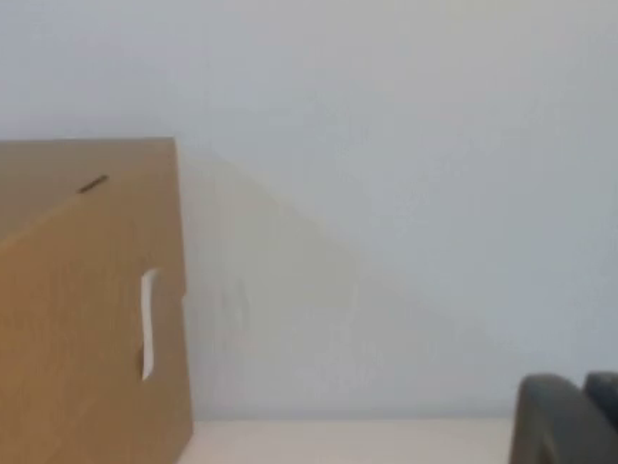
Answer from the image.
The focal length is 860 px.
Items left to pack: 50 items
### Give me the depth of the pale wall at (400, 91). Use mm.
690 mm.

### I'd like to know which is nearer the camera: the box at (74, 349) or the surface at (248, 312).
The box at (74, 349).

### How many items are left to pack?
There are 50 items left to pack.

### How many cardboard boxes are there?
There is one cardboard box.

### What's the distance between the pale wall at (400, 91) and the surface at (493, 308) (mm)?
208 mm.

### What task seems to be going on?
Unclear, perhaps approaching a box

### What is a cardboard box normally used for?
Storing or shipping things

